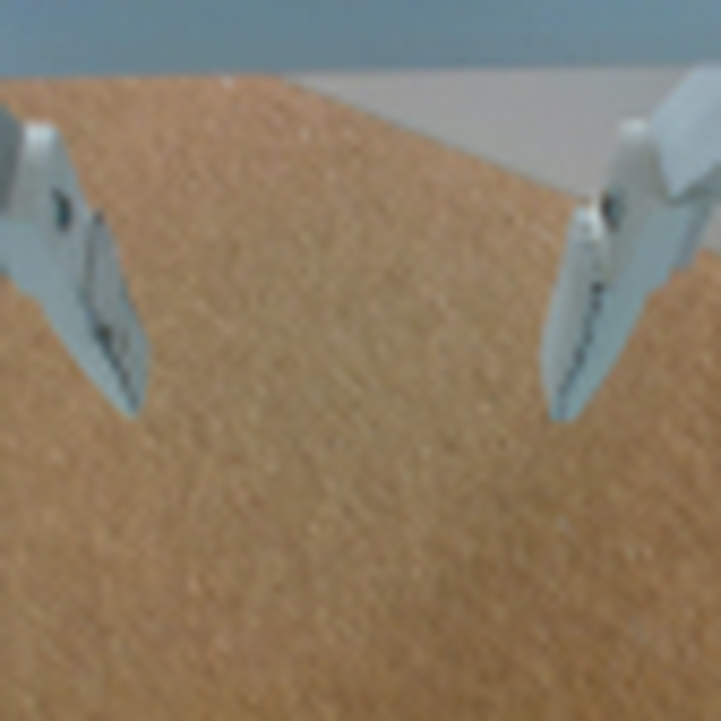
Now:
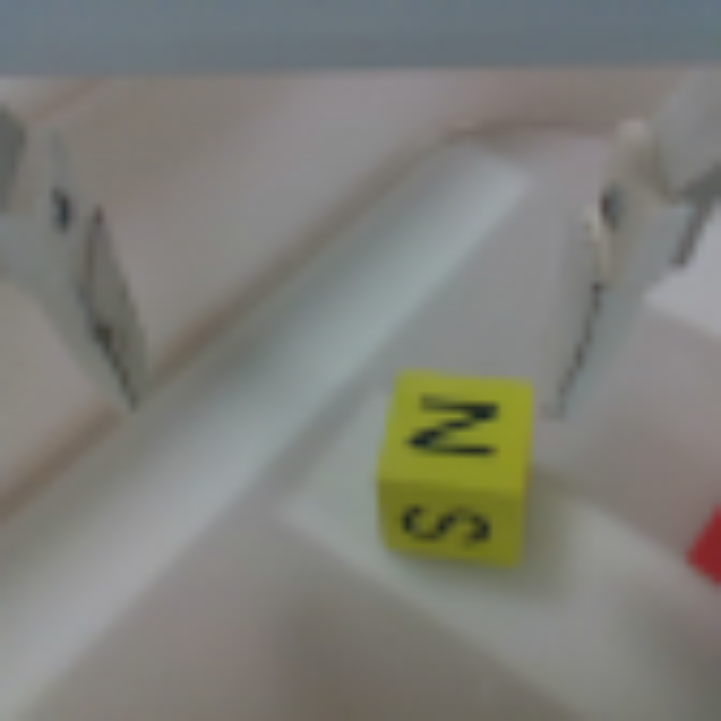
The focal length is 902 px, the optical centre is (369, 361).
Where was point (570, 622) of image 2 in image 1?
out of view
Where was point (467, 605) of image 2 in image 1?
out of view
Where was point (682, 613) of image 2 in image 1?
out of view
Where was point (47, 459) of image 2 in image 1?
out of view
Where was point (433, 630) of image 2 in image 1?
out of view
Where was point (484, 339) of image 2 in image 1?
out of view
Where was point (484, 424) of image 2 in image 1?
out of view
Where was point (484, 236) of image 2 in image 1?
out of view
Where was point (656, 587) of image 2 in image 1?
out of view
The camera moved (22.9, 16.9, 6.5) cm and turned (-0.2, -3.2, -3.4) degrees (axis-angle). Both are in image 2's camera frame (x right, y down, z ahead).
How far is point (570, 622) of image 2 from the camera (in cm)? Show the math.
Same point in image 1: out of view, so can't triangulate
Depth by eye: about 22.2 cm
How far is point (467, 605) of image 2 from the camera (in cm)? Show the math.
Same point in image 1: out of view, so can't triangulate
Depth by eye: about 22.5 cm
